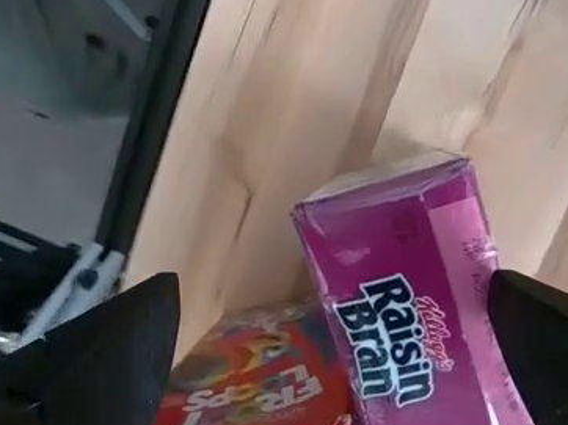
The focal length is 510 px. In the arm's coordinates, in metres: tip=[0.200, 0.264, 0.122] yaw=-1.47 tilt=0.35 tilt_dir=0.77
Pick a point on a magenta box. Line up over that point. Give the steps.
Magenta box: at (418, 312)
Spot straight below the gripper: (345, 283)
Offset right in the picture ≈ 0.017 m
Offset up in the picture ≈ -0.006 m
Picture right, in the arm's axes = (cos(yaw), sin(yaw)) = (cos(-1.47), sin(-1.47)) = (0.101, -0.995)
Picture up, in the arm's axes = (-sin(yaw), cos(yaw)) = (0.995, 0.101)
Move = offset right × picture right + offset up × picture up = 0.017 × (0.101, -0.995) + (-0.006) × (0.995, 0.101) = (-0.004, -0.018) m
New position = tip + move = (0.200, 0.264) + (-0.004, -0.018) = (0.196, 0.246) m
Length of the move = √((-0.004)² + (-0.018)²) = 0.018 m
Lined up to begin with (within 0.02 m)? 0.018 < 0.02, so yes
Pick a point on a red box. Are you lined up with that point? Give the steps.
Red box: at (250, 424)
Spot straight below the gripper: (345, 283)
Offset right in the picture ≈ -0.025 m
Offset up in the picture ≈ -0.040 m
Picture right, in the arm's axes = (cos(yaw), sin(yaw)) = (cos(-1.47), sin(-1.47)) = (0.101, -0.995)
Picture up, in the arm's axes = (-sin(yaw), cos(yaw)) = (0.995, 0.101)
Move = offset right × picture right + offset up × picture up = -0.025 × (0.101, -0.995) + (-0.040) × (0.995, 0.101) = (-0.042, 0.021) m
New position = tip + move = (0.200, 0.264) + (-0.042, 0.021) = (0.158, 0.285) m
Length of the move = √((-0.042)² + 0.021²) = 0.047 m
Lined up (within 0.02 m)? 0.047 ≥ 0.02, so no
